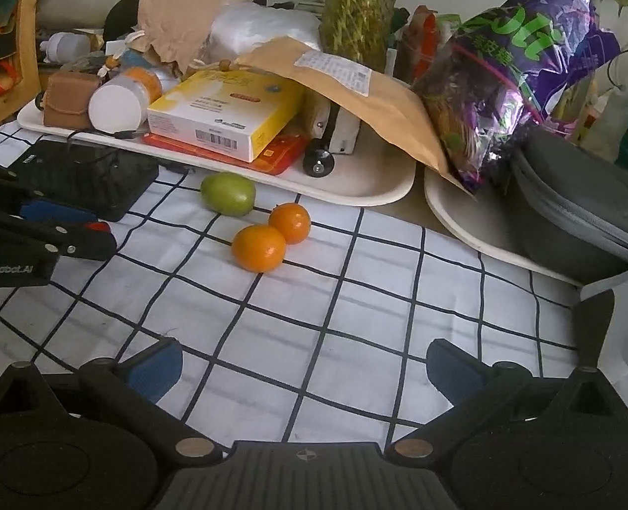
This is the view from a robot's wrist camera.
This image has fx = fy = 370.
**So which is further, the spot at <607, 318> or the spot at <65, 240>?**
The spot at <607, 318>.

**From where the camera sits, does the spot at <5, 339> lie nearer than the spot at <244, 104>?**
Yes.

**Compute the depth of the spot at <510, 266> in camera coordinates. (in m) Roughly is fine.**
0.25 metres.

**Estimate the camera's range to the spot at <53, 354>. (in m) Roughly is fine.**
0.16 metres.

